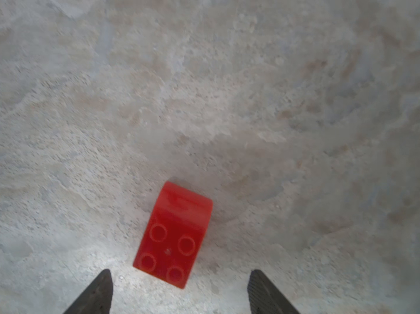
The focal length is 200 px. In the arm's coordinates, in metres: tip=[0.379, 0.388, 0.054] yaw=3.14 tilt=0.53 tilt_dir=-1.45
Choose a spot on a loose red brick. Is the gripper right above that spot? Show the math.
Loose red brick: at (172, 235)
Where the gripper would land: (183, 266)
Error right in the image ≈ -0.006 m
Error up in the image ≈ 0.016 m
Image right, in the arm's axes = (cos(yaw), sin(yaw)) = (cos(3.14), sin(3.14)) = (-1.000, 0.002)
Image up, in the arm's axes = (-sin(yaw), cos(yaw)) = (-0.002, -1.000)
Move = error right * image right + error up * image up = -0.006 * (-1.000, 0.002) + 0.016 * (-0.002, -1.000) = (0.006, -0.016) m
Target = tip + move = (0.379, 0.388) + (0.006, -0.016) = (0.385, 0.372) m
Distance to move = sqrt(0.006^2 + (-0.016)^2) = 0.017 m
Lined up (within 0.02 m)? 0.017 < 0.02, so yes
